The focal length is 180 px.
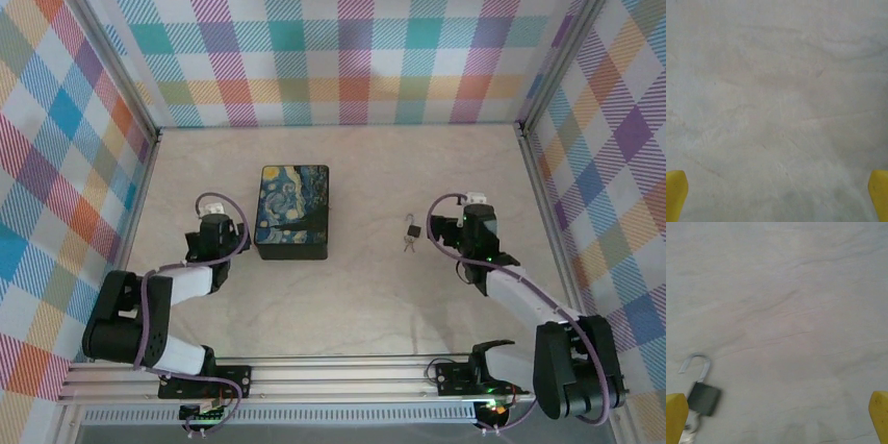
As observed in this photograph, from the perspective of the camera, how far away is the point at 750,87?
0.580ft

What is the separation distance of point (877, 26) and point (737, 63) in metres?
0.162

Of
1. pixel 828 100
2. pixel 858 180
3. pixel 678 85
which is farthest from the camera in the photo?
pixel 678 85

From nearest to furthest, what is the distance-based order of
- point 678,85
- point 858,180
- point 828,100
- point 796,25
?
point 858,180 < point 828,100 < point 678,85 < point 796,25

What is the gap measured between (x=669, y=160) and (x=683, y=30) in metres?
0.165

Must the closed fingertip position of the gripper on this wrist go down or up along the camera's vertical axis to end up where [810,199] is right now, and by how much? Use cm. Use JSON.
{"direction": "down", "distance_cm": 2.7}

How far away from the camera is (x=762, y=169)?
0.459 ft

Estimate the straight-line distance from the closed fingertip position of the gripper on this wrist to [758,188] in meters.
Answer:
0.048

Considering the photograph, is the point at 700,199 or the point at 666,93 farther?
the point at 666,93

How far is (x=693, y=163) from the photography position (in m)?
0.146

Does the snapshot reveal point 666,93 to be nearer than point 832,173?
No

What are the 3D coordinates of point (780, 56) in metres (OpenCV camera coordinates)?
(0.004, -0.058, 0.193)

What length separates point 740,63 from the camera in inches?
7.58

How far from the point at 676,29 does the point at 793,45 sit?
0.153 metres

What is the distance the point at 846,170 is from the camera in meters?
0.135

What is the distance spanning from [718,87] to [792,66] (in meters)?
0.078

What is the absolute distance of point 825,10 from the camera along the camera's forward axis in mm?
223

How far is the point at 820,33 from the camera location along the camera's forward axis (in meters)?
0.205

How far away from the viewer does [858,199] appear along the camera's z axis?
0.125m

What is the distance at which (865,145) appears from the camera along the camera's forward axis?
142 millimetres

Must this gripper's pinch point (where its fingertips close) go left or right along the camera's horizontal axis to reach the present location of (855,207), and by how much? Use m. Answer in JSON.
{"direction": "right", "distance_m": 0.054}

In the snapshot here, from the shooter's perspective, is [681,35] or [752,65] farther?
[681,35]

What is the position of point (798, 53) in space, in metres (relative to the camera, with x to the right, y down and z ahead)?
(0.023, -0.061, 0.193)

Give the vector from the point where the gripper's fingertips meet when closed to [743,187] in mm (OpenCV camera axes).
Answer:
(-25, 21, 42)

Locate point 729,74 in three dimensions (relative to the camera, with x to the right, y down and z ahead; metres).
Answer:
(-0.049, -0.037, 0.187)

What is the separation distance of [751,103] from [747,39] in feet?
0.285

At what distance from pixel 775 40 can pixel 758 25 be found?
0.035 m
